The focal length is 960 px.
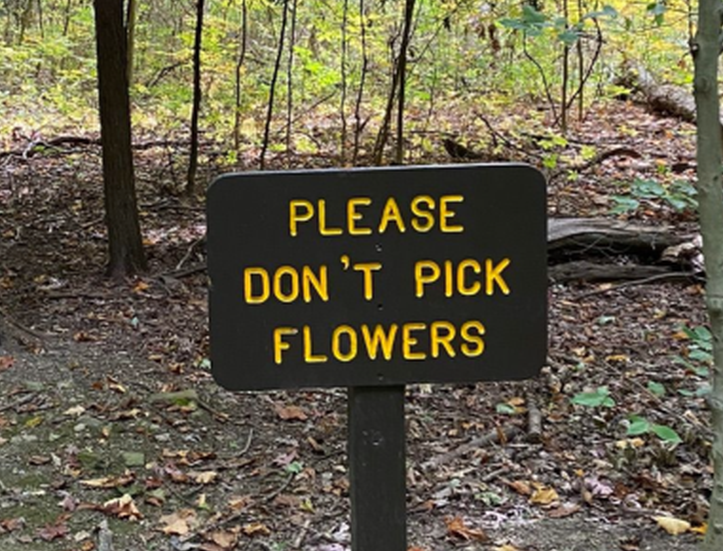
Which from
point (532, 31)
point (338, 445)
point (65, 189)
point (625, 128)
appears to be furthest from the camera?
point (625, 128)

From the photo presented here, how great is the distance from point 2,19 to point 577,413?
56.0 ft

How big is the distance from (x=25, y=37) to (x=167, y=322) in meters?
12.8

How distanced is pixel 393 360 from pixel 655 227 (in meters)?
5.55

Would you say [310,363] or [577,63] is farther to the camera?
[577,63]

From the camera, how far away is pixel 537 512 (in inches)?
164

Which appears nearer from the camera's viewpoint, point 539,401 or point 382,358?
point 382,358

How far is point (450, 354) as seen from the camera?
2330 mm

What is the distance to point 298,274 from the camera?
2.25 m

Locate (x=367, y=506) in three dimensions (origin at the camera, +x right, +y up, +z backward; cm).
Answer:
(1, -59, -244)

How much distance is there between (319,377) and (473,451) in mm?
2559

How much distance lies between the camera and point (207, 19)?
49.6ft

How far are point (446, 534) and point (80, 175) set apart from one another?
7.92 meters

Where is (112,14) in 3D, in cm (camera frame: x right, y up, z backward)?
(-181, 190, -690)

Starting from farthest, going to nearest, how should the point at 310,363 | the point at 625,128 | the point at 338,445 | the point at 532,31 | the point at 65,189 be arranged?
the point at 625,128, the point at 65,189, the point at 338,445, the point at 532,31, the point at 310,363

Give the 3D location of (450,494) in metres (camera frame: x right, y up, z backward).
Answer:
(0.39, -0.98, -4.32)

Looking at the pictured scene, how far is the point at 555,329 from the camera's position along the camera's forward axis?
237 inches

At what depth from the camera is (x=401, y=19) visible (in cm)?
1341

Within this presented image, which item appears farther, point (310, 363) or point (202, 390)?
point (202, 390)

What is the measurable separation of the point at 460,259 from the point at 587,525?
2163 mm

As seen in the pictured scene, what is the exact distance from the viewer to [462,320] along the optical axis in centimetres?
233

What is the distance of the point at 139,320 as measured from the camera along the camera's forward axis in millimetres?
6390

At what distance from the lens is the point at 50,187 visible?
10.2 meters
